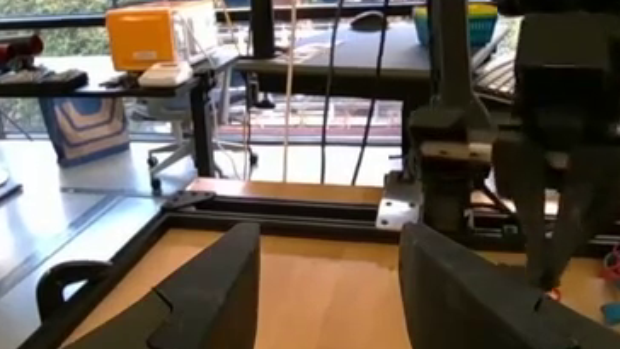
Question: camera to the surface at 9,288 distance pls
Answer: Roughly 216.8 cm.

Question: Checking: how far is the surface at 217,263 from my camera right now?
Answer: Roughly 8.5 cm.

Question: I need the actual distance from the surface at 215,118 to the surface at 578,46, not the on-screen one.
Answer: Roughly 234.7 cm.

